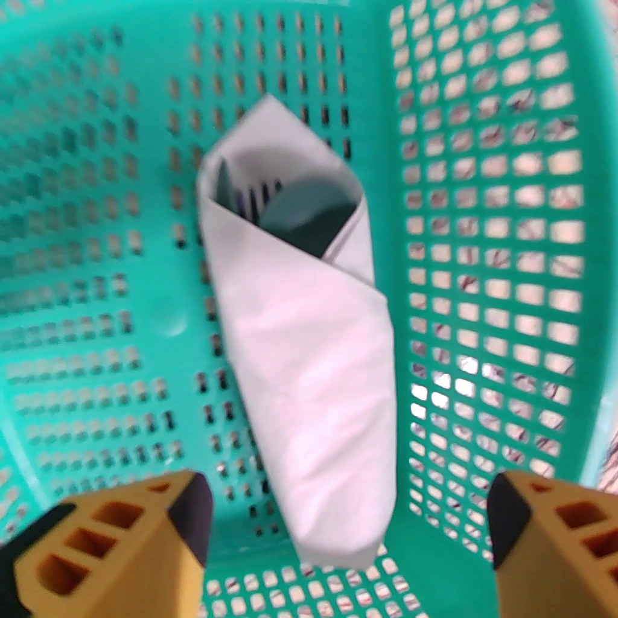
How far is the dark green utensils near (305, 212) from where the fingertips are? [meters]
Something like 0.096 metres.
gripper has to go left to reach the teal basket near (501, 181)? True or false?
False.
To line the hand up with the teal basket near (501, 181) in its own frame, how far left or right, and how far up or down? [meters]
To line the gripper up with the teal basket near (501, 181) in its own frame, it should move 0.057 metres to the right and 0.061 metres up.
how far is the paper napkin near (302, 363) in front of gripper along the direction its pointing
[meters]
Close to 0.059 metres.
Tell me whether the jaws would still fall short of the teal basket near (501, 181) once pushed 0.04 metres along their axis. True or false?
True.
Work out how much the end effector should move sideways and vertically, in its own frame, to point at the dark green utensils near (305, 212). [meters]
Go 0.008 metres to the left and 0.043 metres up.
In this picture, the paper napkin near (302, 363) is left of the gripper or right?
The paper napkin near (302, 363)? left.
